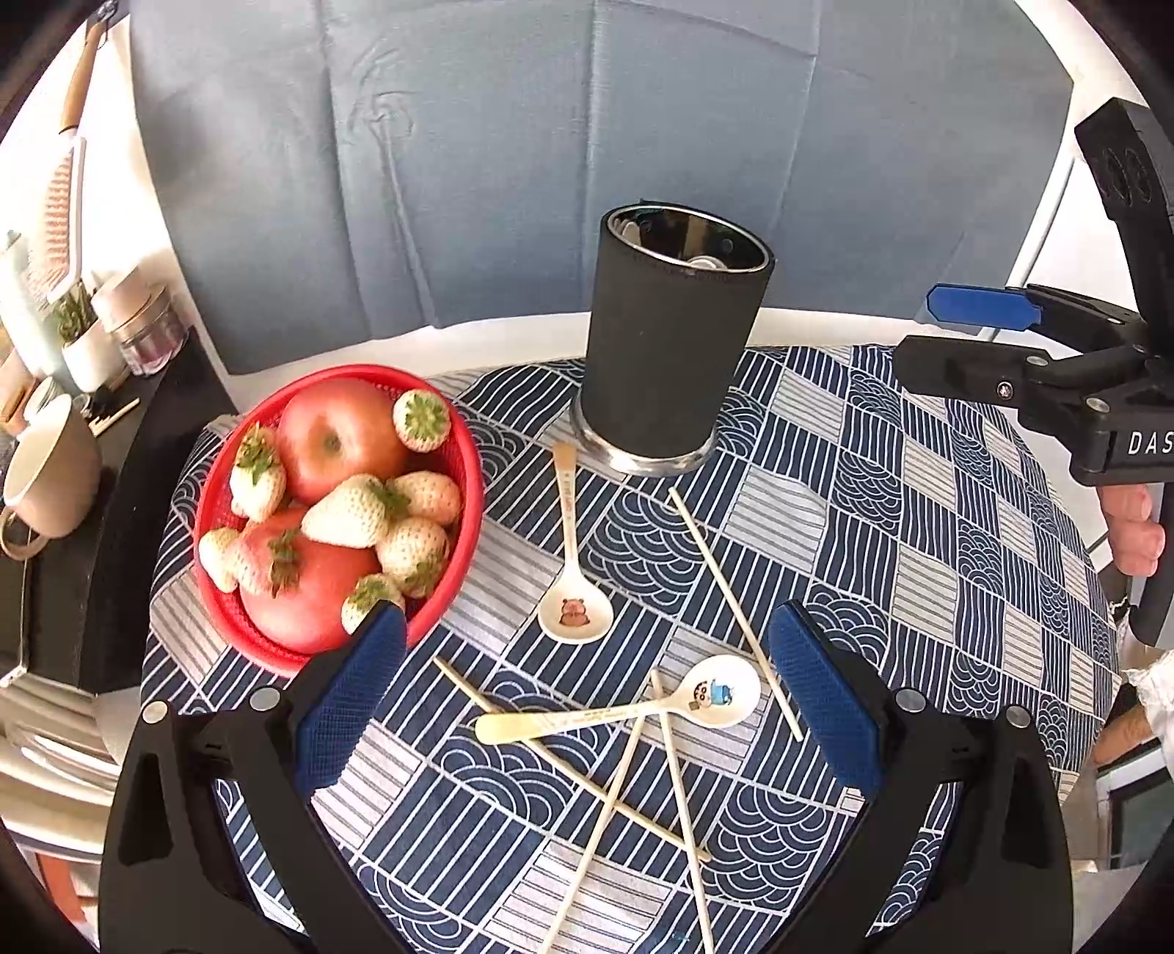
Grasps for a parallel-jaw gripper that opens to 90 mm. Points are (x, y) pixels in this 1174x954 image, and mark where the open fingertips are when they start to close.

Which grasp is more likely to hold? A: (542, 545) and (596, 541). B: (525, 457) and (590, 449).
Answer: A

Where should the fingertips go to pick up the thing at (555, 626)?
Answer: [[547, 536], [591, 535]]

